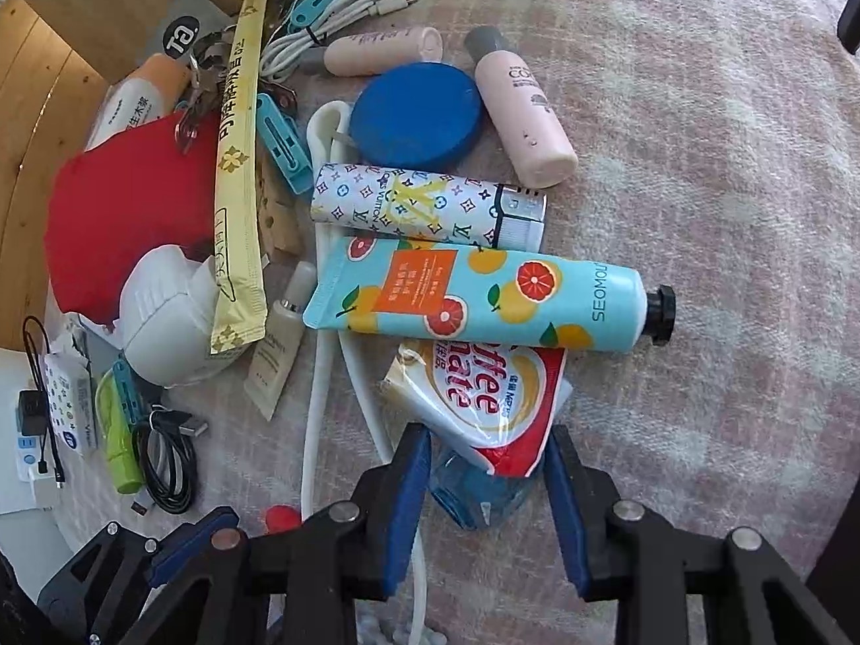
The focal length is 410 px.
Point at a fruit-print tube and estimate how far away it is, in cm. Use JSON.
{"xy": [484, 296], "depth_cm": 11.6}
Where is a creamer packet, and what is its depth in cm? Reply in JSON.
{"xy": [484, 398], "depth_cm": 11.6}
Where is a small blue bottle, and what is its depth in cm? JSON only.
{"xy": [478, 494], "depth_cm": 11.6}
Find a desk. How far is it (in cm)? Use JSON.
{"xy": [781, 167], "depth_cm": 11.0}
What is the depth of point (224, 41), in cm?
16.3
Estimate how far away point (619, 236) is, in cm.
12.6
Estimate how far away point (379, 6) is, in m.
0.15
